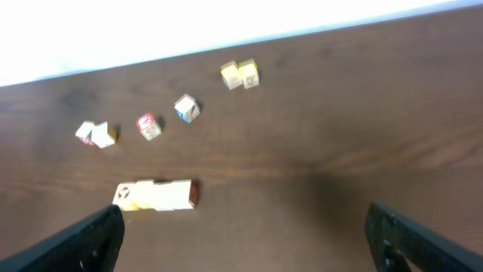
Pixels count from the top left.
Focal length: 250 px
To center on the red-faced cube at (x=148, y=127), the arm must translate left.
Measured along the approach axis, the fingertips are short of the red-faced cube at (x=148, y=127) by 329 millimetres.
